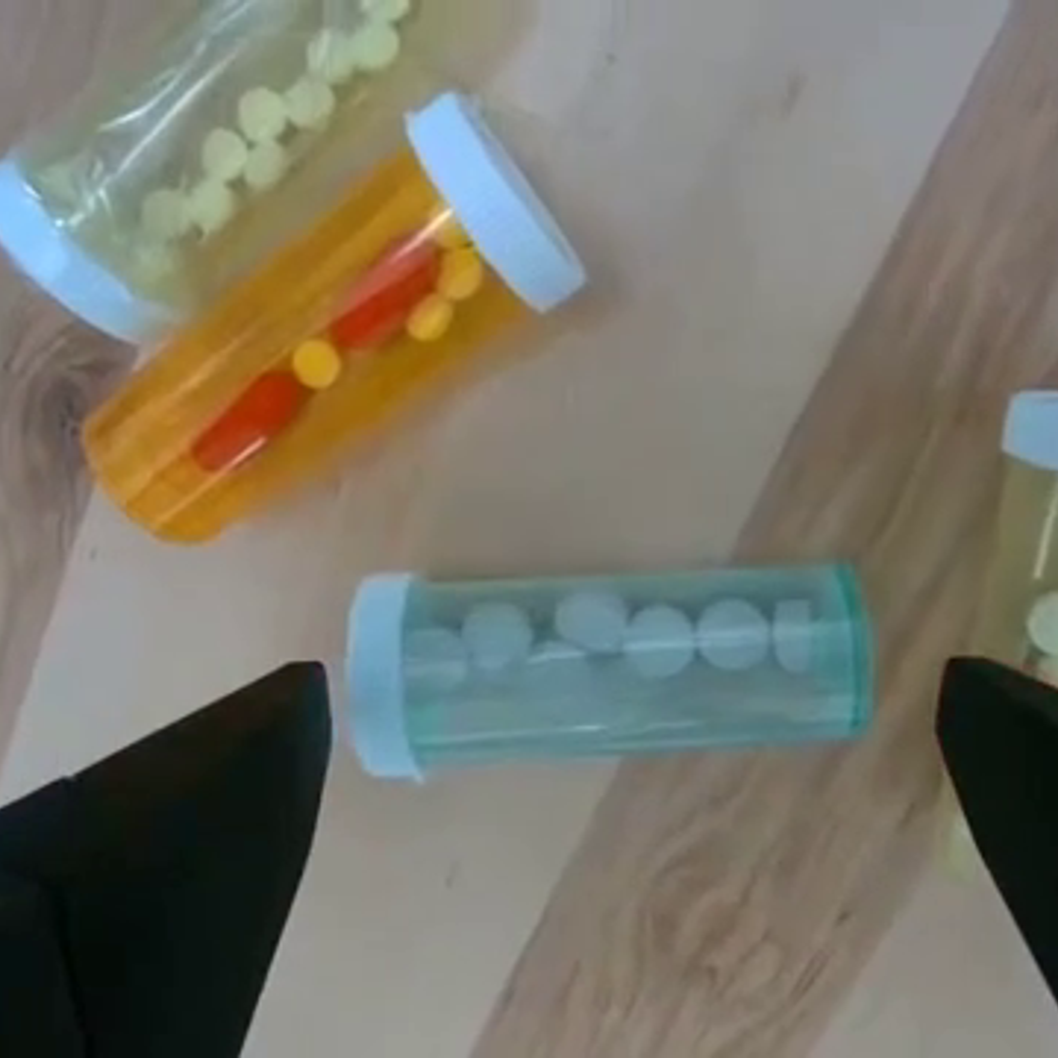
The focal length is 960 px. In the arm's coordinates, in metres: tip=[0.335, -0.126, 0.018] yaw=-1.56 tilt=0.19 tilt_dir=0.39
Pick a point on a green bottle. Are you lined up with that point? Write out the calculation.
Green bottle: pixel (609, 668)
Spot straight below the gripper: (644, 681)
Error right in the picture ≈ -0.005 m
Error up in the picture ≈ 0.001 m
Picture right, in the arm's axes = (cos(yaw), sin(yaw)) = (cos(-1.56), sin(-1.56)) = (0.011, -1.000)
Picture up, in the arm's axes = (-sin(yaw), cos(yaw)) = (1.000, 0.011)
Move = error right × picture right + error up × picture up = -0.005 × (0.011, -1.000) + 0.001 × (1.000, 0.011) = (0.001, 0.005) m
Goal = tip + move = (0.335, -0.126) + (0.001, 0.005) = (0.336, -0.121) m
Distance to move = √(0.001² + 0.005²) = 0.005 m
Lined up (within 0.02 m)? 0.005 < 0.02, so yes
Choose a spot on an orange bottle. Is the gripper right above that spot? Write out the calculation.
Orange bottle: pixel (330, 348)
Spot straight below the gripper: (644, 681)
Error right in the picture ≈ -0.041 m
Error up in the picture ≈ 0.040 m
Picture right, in the arm's axes = (cos(yaw), sin(yaw)) = (cos(-1.56), sin(-1.56)) = (0.011, -1.000)
Picture up, in the arm's axes = (-sin(yaw), cos(yaw)) = (1.000, 0.011)
Move = error right × picture right + error up × picture up = -0.041 × (0.011, -1.000) + 0.040 × (1.000, 0.011) = (0.040, 0.041) m
Goal = tip + move = (0.335, -0.126) + (0.040, 0.041) = (0.375, -0.085) m
Distance to move = √(0.040² + 0.041²) = 0.057 m
Lined up (within 0.02 m)? 0.057 ≥ 0.02, so no
